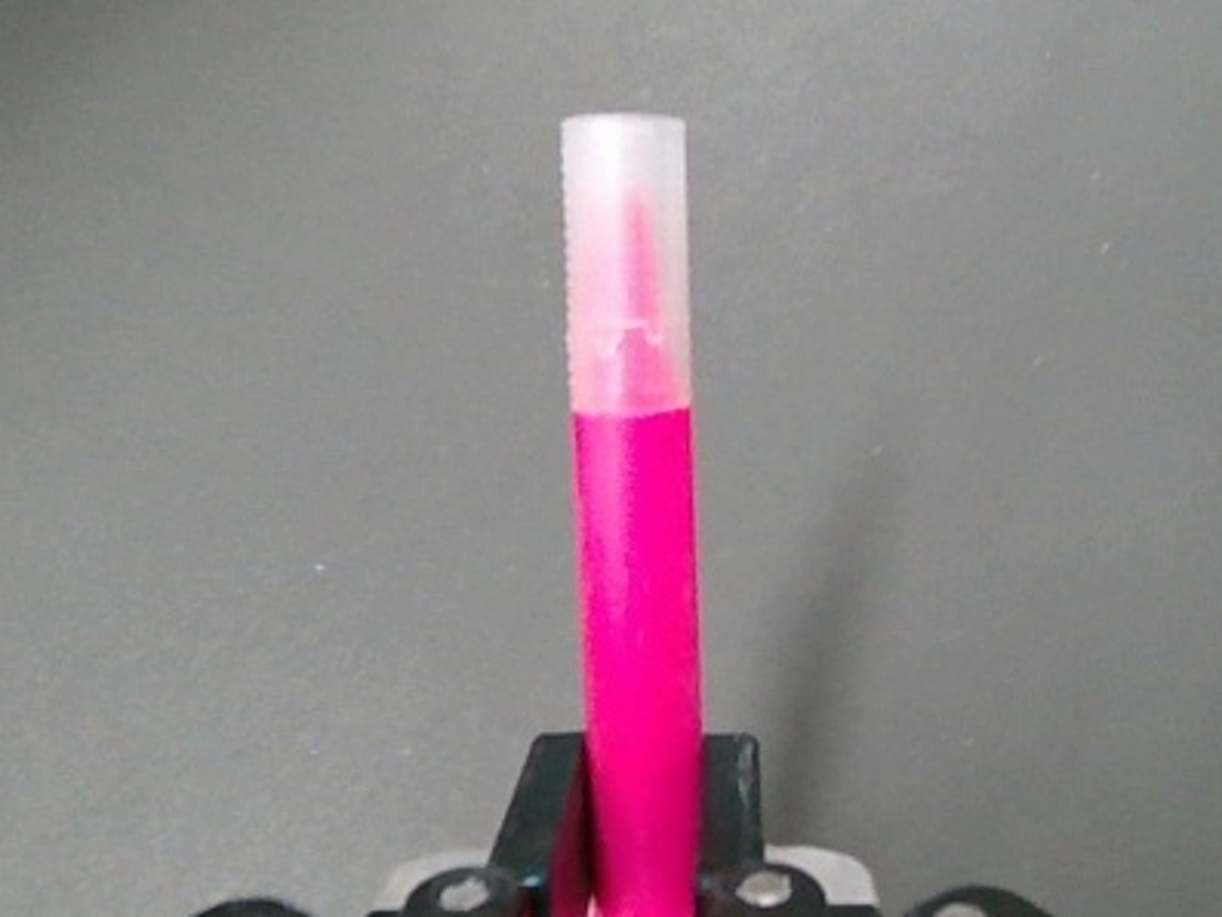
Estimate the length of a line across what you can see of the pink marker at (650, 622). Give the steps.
True size ~ 1.4 cm
Opposite edges: (582, 624), (696, 621)
Size in pixels = sqrt((696 - 582)**2 + (624 - 621)**2) = 114 px
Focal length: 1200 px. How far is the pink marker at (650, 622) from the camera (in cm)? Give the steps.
Depth = focal length * true size / size in pixels = 1200 * 1.4 / 114 = 14.7 cm
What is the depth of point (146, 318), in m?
0.335
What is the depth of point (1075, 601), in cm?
33.1
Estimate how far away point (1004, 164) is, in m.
0.396
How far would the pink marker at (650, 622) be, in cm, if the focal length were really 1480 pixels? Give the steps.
Depth = focal length * true size / size in pixels = 1480 * 1.4 / 114 = 18.2 cm
